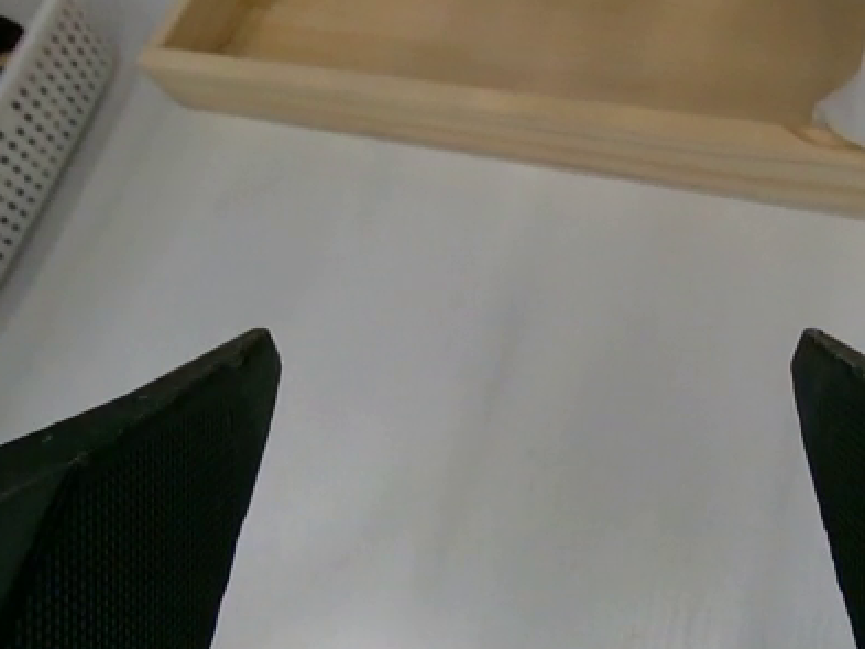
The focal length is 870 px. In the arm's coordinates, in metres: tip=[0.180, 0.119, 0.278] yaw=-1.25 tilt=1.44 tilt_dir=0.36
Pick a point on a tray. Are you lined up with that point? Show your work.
Tray: pixel (619, 23)
Going straight down, the gripper lands at: (725, 598)
Gap right in the image: about -0.028 m
Gap up in the image: about 0.334 m
Image right, in the arm's axes = (cos(yaw), sin(yaw)) = (cos(-1.25), sin(-1.25)) = (0.315, -0.949)
Image up, in the arm's axes = (-sin(yaw), cos(yaw)) = (0.949, 0.315)
Move = gap right * image right + gap up * image up = -0.028 * (0.315, -0.949) + 0.334 * (0.949, 0.315) = (0.308, 0.132) m
Target = tip + move = (0.180, 0.119) + (0.308, 0.132) = (0.488, 0.251) m
Distance to move = sqrt(0.308^2 + 0.132^2) = 0.335 m
Lined up (within 0.02 m)? 0.335 >= 0.02, so no
